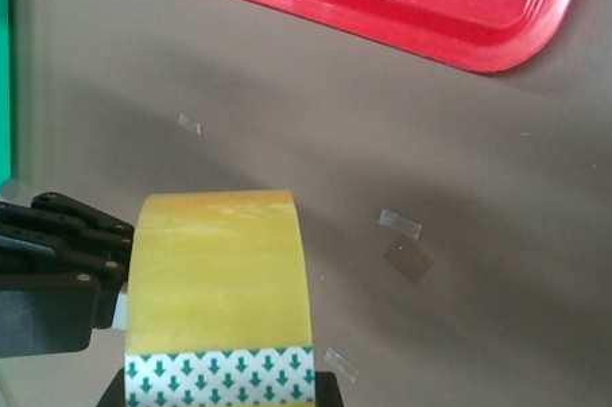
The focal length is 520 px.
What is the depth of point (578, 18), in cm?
27.5
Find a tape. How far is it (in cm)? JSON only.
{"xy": [221, 375], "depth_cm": 13.2}
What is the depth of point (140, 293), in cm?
13.8
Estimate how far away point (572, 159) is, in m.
0.291
